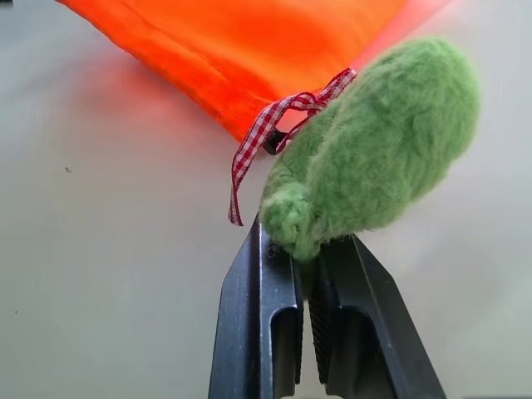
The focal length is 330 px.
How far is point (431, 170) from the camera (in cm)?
6.2
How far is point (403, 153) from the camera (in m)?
0.060
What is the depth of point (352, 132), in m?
0.060
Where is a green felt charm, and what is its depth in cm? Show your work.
Location: (366, 157)
Endpoints: (275, 241), (469, 64)
Size in pixels = √((469 - 275)² + (241 - 64)²) = 263 px
Real size ≈ 5.0 cm
Depth = focal length × real size / size in pixels = 330 × 5.0 / 263 = 6.3 cm
